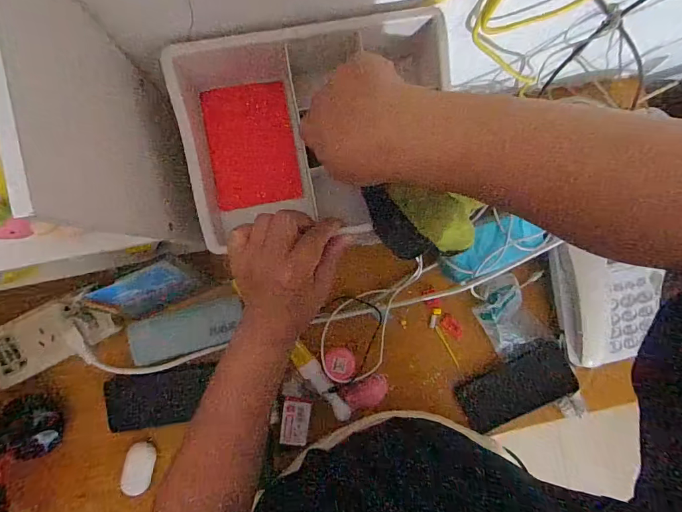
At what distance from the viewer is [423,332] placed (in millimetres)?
599

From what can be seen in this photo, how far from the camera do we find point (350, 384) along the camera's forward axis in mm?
561

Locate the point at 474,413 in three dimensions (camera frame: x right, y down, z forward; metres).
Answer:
(0.201, 0.237, 0.592)

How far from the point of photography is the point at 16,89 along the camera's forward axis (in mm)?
248

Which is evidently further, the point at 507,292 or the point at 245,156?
the point at 507,292

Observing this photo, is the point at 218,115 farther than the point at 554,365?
No

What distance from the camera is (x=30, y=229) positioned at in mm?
282

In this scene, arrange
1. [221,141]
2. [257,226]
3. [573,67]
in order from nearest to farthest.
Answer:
[257,226], [221,141], [573,67]

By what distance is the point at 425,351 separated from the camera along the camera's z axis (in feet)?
1.976

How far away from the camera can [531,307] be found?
613mm

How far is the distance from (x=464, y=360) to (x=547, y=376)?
4.90 inches

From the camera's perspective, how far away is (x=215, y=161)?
365mm

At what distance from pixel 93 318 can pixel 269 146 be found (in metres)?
0.361

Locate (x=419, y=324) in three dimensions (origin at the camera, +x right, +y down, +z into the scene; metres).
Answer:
(0.120, 0.105, 0.599)

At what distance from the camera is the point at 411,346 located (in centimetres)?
60.1

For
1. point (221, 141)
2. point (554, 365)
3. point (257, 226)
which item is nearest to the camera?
point (257, 226)

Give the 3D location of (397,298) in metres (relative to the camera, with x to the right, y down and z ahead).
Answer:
(0.084, 0.063, 0.580)

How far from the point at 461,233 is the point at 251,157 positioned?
0.230m

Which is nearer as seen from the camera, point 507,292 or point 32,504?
point 507,292

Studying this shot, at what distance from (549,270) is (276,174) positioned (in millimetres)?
434

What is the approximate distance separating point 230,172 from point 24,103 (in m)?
0.154

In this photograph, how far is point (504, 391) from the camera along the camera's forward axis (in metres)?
0.591

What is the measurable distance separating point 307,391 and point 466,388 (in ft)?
0.796
